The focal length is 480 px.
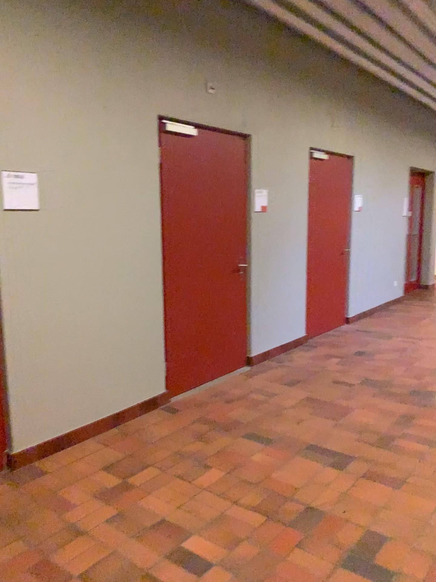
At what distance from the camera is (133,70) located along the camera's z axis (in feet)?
10.9

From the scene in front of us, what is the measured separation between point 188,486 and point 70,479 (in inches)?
26.1

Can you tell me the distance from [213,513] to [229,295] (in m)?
2.39

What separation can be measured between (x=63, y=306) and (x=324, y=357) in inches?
114

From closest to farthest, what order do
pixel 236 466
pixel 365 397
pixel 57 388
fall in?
pixel 236 466 < pixel 57 388 < pixel 365 397

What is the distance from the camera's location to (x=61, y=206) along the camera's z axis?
295 centimetres

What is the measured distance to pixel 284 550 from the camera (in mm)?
2100

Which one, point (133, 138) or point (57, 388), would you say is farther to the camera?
point (133, 138)

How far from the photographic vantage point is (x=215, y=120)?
13.4 ft

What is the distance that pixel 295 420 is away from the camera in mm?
3426

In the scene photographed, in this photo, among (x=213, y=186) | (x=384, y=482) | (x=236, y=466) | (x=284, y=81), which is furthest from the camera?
(x=284, y=81)

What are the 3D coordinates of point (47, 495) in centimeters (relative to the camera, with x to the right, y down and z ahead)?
(-88, 110, 252)

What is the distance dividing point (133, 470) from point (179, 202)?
2.04m

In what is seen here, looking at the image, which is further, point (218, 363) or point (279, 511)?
point (218, 363)

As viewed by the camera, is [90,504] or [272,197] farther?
[272,197]

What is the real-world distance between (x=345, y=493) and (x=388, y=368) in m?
2.25

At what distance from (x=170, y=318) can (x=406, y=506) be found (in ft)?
7.00

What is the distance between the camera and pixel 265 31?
4551 millimetres

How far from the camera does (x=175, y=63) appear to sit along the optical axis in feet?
11.9

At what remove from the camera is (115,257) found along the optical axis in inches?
131

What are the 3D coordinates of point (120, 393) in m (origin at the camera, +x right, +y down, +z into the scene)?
(-0.69, 0.78, 3.46)

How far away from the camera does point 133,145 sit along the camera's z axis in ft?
11.1

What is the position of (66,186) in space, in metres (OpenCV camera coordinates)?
(-0.93, -0.60, 2.96)
